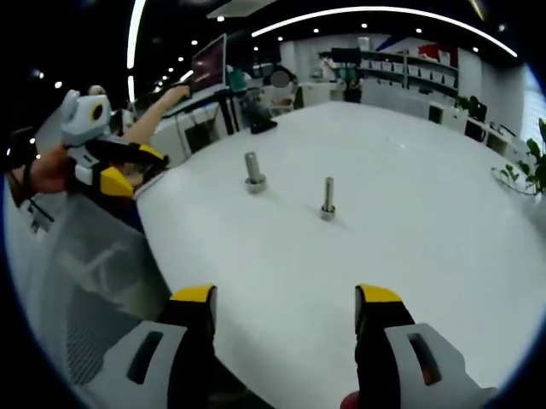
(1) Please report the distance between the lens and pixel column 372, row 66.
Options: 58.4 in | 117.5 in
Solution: 117.5 in
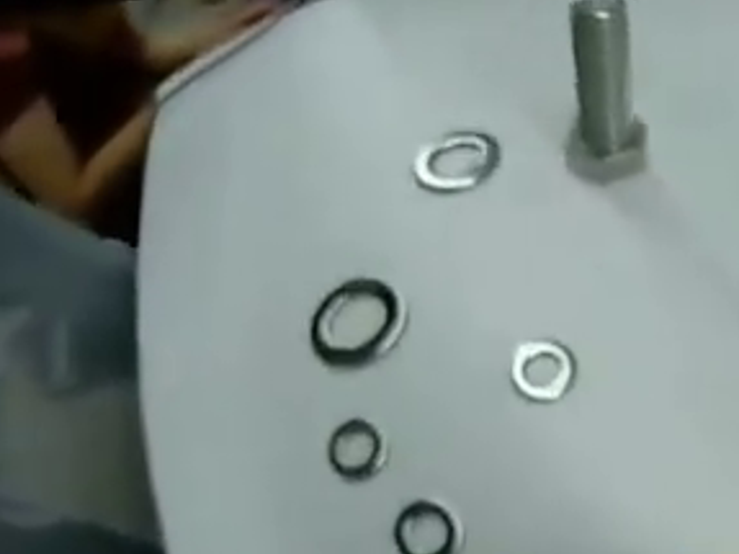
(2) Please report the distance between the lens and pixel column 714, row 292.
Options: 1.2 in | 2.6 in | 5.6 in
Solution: 5.6 in
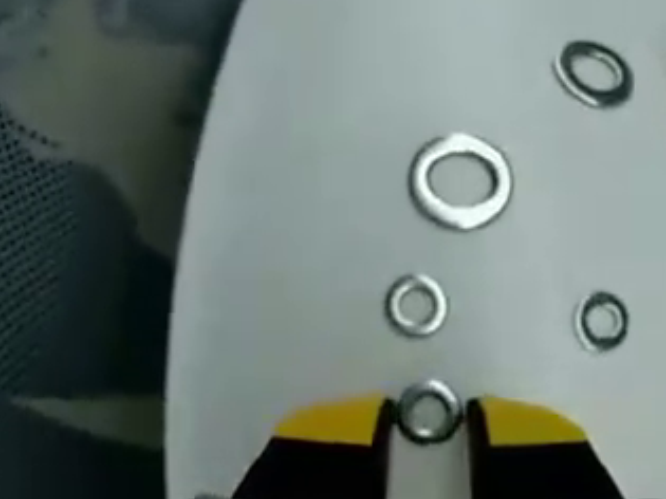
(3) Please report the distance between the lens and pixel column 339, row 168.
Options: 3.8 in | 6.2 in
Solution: 6.2 in
